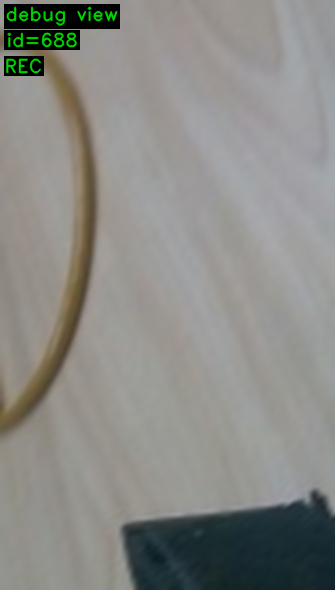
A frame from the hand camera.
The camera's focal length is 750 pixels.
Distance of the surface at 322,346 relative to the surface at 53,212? 4.7 inches.
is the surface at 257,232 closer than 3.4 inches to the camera Nope.
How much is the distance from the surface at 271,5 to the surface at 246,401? 4.0 inches.
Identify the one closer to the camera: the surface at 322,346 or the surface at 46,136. The surface at 322,346.
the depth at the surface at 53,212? 10.2 inches.
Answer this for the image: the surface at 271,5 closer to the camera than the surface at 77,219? Yep.
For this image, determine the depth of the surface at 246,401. 7.6 inches.
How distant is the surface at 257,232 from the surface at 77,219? 2.9 inches.
